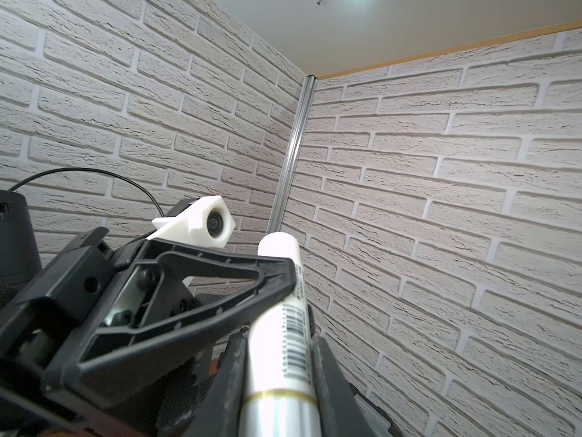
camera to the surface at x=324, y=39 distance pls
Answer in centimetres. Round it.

66 centimetres

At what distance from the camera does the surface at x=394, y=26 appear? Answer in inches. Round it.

22 inches

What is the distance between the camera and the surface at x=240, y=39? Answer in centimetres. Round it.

70 centimetres

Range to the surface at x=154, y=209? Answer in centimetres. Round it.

66 centimetres

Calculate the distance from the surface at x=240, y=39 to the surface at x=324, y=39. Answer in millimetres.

240 millimetres

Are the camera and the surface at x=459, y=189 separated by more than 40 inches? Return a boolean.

false

